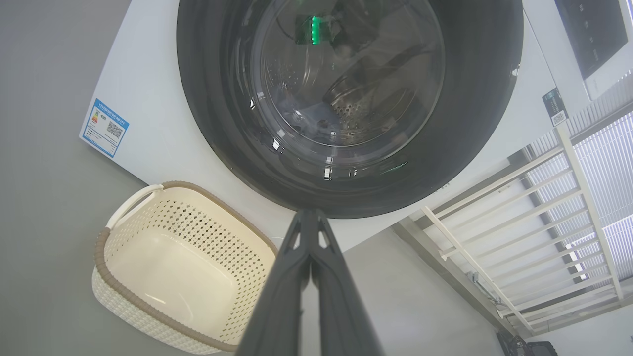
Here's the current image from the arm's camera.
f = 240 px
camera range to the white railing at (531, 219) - 174 cm
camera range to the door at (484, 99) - 34 cm
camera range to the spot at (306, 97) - 41 cm
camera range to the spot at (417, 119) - 40 cm
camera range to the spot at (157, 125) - 44 cm
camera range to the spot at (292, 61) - 38 cm
